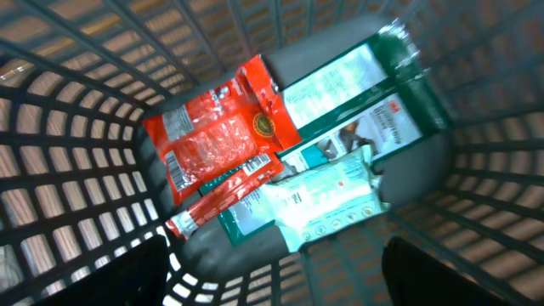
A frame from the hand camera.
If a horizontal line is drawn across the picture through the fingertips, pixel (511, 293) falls below it.
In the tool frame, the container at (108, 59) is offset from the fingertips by 0.135 m to the left, 0.042 m up and 0.162 m forward.
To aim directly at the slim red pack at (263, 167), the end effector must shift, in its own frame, down.
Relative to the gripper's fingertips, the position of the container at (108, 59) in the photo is higher.
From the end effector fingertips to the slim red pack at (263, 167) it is 0.230 m.
